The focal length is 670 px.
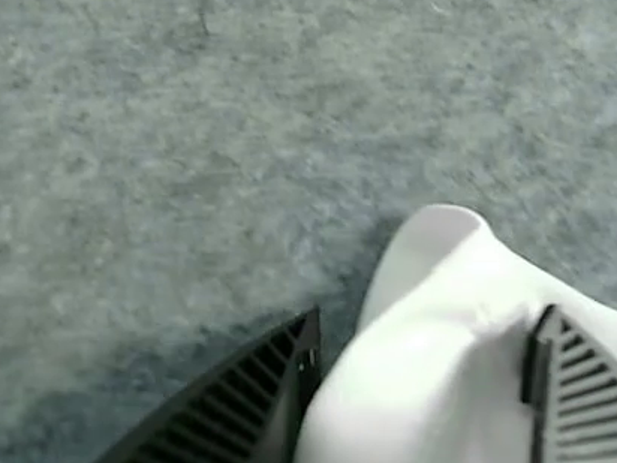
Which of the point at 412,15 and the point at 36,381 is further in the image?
the point at 412,15

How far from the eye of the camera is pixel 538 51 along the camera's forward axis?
0.149 metres

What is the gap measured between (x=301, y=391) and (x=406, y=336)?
0.020m

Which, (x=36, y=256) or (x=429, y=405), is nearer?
(x=429, y=405)

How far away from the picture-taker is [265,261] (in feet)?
0.429

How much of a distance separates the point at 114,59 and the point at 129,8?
0.014 meters

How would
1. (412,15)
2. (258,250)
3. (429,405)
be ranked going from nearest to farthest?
1. (429,405)
2. (258,250)
3. (412,15)

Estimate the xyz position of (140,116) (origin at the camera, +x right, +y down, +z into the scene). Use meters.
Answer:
(-0.035, -0.024, 0.144)

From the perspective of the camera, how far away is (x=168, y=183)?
13.8 cm

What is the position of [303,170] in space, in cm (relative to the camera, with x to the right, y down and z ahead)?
(-0.1, -1.3, 13.8)

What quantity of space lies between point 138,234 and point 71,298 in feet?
0.055

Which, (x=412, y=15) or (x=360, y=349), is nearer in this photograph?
(x=360, y=349)

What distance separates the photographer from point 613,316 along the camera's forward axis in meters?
0.121

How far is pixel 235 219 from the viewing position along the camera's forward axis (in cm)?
13.4

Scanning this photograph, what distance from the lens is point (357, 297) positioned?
12.7 cm

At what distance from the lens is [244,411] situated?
0.103 meters

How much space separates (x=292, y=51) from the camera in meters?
0.150

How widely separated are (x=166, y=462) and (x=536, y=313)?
0.068 metres

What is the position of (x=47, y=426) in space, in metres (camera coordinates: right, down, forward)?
(-0.045, 0.033, 0.120)

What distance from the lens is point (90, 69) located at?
14.9cm

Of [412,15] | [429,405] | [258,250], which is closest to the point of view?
[429,405]

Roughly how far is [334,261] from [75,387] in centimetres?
5.1

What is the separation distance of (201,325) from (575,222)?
0.076 metres
